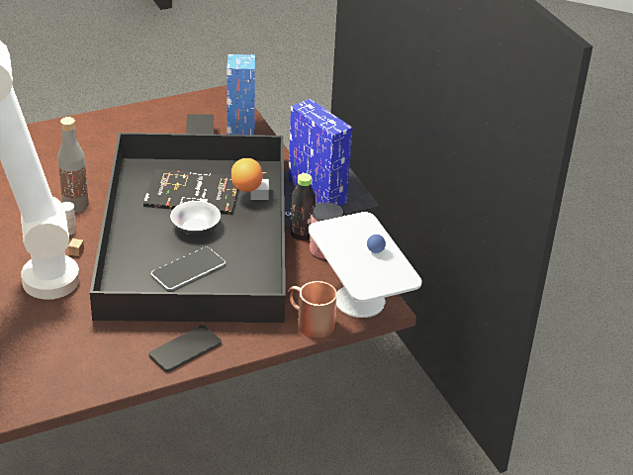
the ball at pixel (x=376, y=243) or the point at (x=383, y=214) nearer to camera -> The ball at pixel (x=376, y=243)
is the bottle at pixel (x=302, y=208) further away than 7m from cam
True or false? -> False
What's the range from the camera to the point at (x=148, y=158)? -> Roughly 3.03m
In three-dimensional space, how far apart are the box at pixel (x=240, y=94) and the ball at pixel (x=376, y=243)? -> Roughly 0.68m
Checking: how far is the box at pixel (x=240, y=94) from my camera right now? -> Roughly 3.02m
